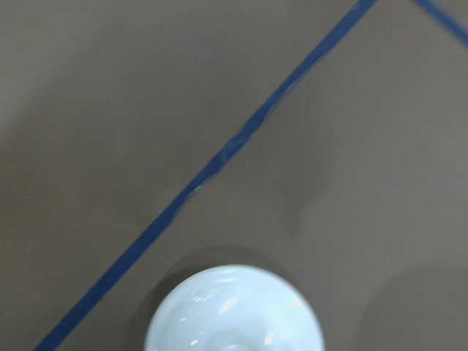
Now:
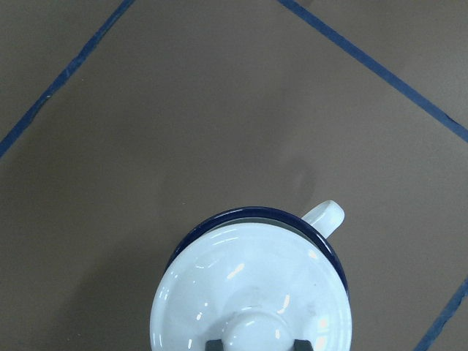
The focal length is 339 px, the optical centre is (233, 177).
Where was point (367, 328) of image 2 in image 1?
out of view
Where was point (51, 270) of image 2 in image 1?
out of view
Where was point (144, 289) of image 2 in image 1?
out of view
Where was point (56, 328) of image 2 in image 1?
out of view
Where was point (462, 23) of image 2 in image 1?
out of view
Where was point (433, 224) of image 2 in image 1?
out of view
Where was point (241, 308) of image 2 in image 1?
out of view
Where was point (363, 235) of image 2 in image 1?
out of view
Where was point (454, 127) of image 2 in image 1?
out of view
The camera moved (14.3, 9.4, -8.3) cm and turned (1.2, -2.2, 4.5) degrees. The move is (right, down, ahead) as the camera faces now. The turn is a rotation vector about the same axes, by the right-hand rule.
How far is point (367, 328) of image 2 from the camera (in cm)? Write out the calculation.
Match in image 1: out of view, so can't triangulate
Depth ~ 28.8 cm
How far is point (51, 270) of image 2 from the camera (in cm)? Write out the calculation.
Match in image 1: out of view, so can't triangulate
Depth ~ 29.6 cm
